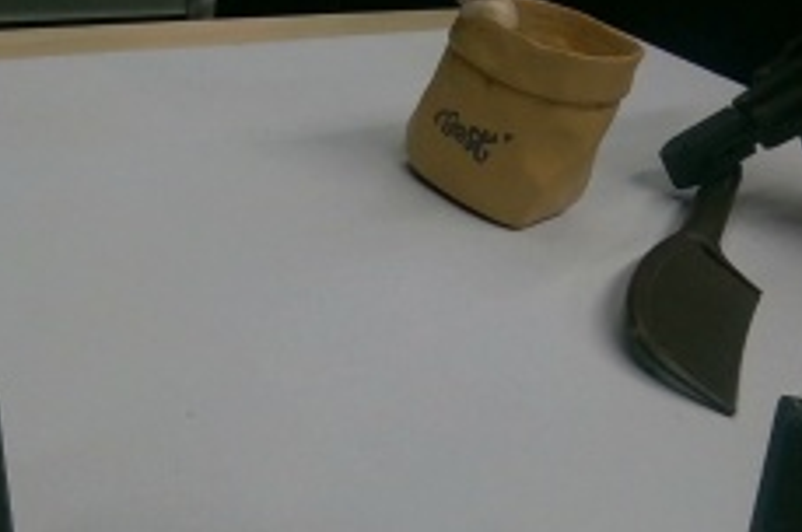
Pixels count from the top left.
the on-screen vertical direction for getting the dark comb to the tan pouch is up
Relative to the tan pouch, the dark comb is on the right in the image.
